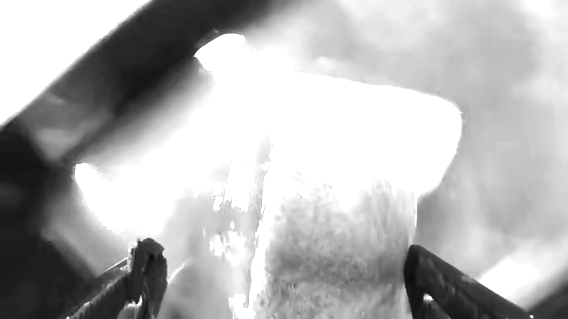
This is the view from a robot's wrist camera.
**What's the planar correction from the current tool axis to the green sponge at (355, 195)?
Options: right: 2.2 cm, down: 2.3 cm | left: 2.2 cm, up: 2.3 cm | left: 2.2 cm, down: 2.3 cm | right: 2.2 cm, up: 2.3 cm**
right: 2.2 cm, up: 2.3 cm

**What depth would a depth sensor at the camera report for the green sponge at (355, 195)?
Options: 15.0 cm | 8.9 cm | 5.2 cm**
8.9 cm

